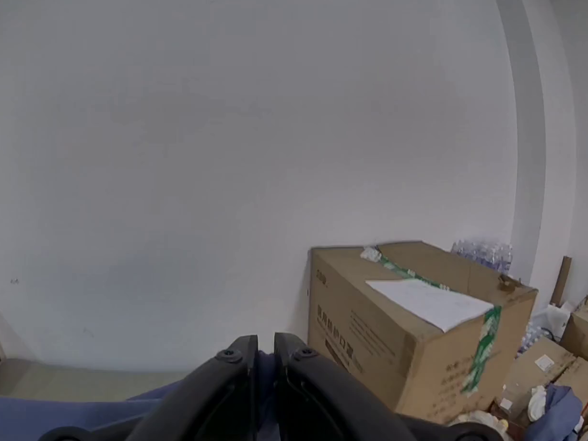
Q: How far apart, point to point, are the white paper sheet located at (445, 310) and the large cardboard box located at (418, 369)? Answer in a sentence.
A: Taking depth into account, the white paper sheet located at (445, 310) and the large cardboard box located at (418, 369) are 15.3 centimetres apart.
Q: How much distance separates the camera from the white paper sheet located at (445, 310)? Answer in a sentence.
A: The white paper sheet located at (445, 310) sits 51.4 centimetres from the camera.
